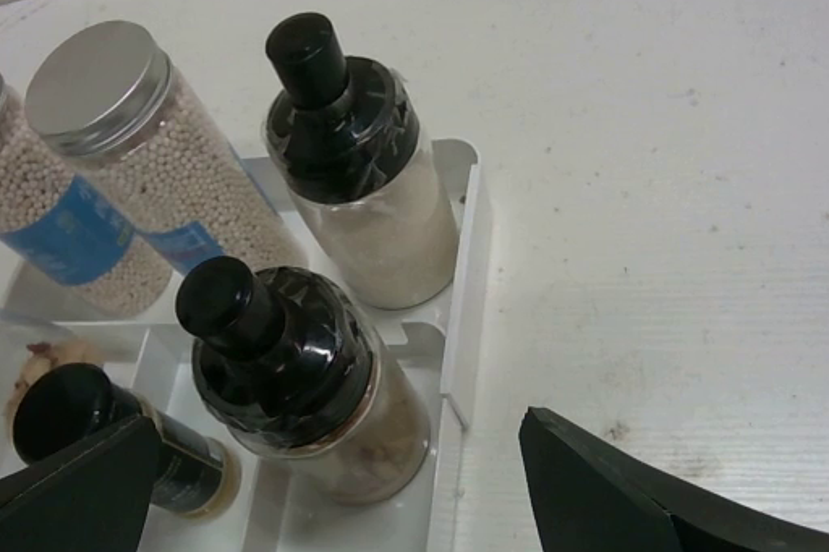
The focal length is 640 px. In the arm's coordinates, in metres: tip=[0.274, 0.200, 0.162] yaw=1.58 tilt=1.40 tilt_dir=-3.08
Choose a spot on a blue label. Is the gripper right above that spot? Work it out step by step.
Blue label: at (81, 237)
Going straight down, the gripper lands at: (456, 545)
Offset right in the picture ≈ -0.165 m
Offset up in the picture ≈ 0.153 m
Picture right, in the arm's axes = (cos(yaw), sin(yaw)) = (cos(1.58), sin(1.58)) = (-0.009, 1.000)
Picture up, in the arm's axes = (-sin(yaw), cos(yaw)) = (-1.000, -0.009)
Move = offset right × picture right + offset up × picture up = -0.165 × (-0.009, 1.000) + 0.153 × (-1.000, -0.009) = (-0.152, -0.166) m
New position = tip + move = (0.274, 0.200) + (-0.152, -0.166) = (0.122, 0.034) m
Length of the move = √((-0.152)² + (-0.166)²) = 0.225 m
Lined up (within 0.02 m)? 0.225 ≥ 0.02, so no
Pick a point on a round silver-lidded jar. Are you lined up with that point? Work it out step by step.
Round silver-lidded jar: at (109, 102)
Going straight down, the gripper lands at: (456, 545)
Offset right in the picture ≈ -0.082 m
Offset up in the picture ≈ 0.130 m
Picture right, in the arm's axes = (cos(yaw), sin(yaw)) = (cos(1.58), sin(1.58)) = (-0.009, 1.000)
Picture up, in the arm's axes = (-sin(yaw), cos(yaw)) = (-1.000, -0.009)
Move = offset right × picture right + offset up × picture up = -0.082 × (-0.009, 1.000) + 0.130 × (-1.000, -0.009) = (-0.129, -0.083) m
New position = tip + move = (0.274, 0.200) + (-0.129, -0.083) = (0.145, 0.117) m
Length of the move = √((-0.129)² + (-0.083)²) = 0.153 m
Lined up (within 0.02 m)? 0.153 ≥ 0.02, so no
